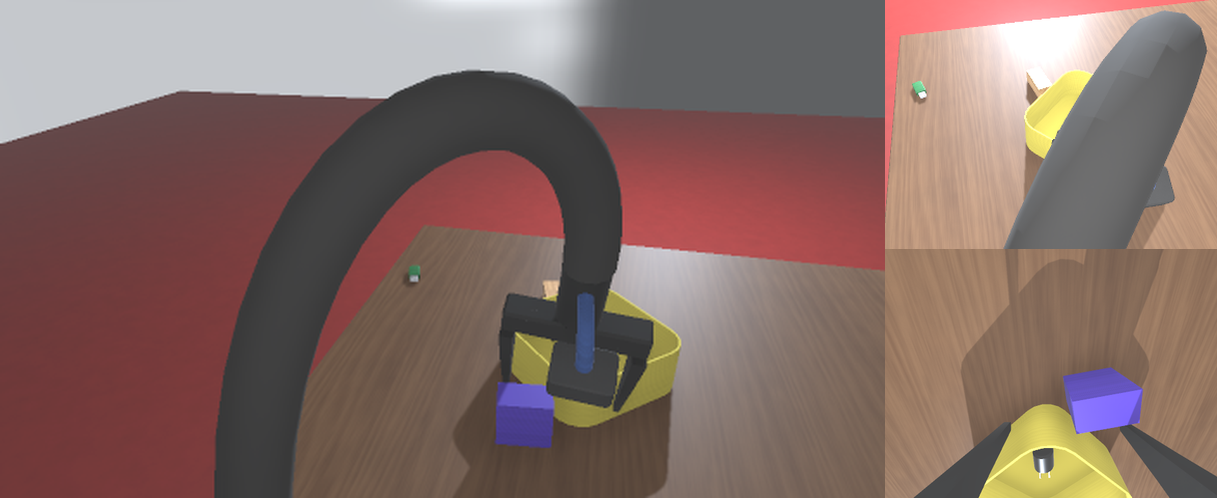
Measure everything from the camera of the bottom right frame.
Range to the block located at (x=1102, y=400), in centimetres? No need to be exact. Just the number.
11
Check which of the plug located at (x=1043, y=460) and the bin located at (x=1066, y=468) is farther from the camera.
bin
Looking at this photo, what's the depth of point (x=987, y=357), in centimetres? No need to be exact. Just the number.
14
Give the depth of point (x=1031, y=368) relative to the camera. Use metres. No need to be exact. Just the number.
0.15
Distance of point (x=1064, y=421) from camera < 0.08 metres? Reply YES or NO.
NO
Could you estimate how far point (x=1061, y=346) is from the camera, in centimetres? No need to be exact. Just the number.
14
